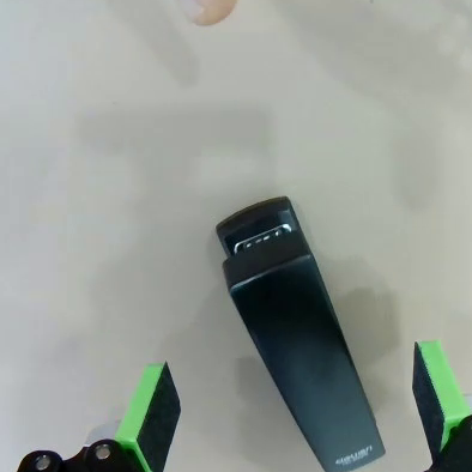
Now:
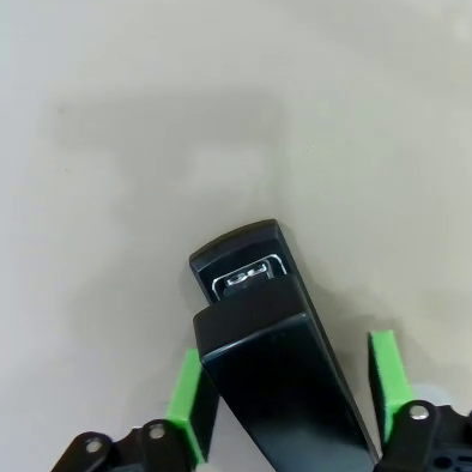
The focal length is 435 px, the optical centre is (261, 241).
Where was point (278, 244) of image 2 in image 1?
[289, 216]
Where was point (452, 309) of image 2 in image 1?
[439, 283]
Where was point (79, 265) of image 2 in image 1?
[122, 234]
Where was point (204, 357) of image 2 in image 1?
[231, 289]
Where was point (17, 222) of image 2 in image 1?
[69, 196]
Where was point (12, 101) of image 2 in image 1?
[70, 94]
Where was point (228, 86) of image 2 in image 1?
[253, 89]
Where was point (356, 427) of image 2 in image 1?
[355, 361]
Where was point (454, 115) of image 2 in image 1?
[439, 116]
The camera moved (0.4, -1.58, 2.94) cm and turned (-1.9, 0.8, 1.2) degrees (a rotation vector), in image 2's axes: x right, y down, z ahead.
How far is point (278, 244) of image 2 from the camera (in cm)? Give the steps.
Match in image 1: (289, 216)
Lens distortion: small
Without the rotation = (289, 216) rotated by (1.9, -0.8, -1.2) degrees = (282, 201)
Shift in y = 201 - 244 = -43 px
Pixels from centre = 201 - 241 = -40 px
Depth = (focal length * move down - pixels from centre * move ahead) / shift = (435 * (-1.58) - (-40) * 2.94) / (-43) = (-687.3 - (-117.6)) / (-43) = -569.7 / (-43) = 13.2 cm
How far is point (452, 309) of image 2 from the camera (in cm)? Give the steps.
Match in image 1: (439, 283)
Lens distortion: too large to triangulate
Depth: about 16.0 cm
